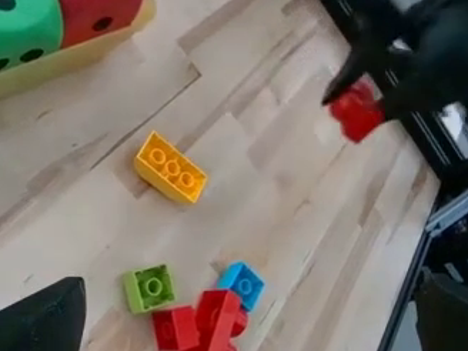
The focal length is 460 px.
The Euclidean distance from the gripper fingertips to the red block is 13 inches.
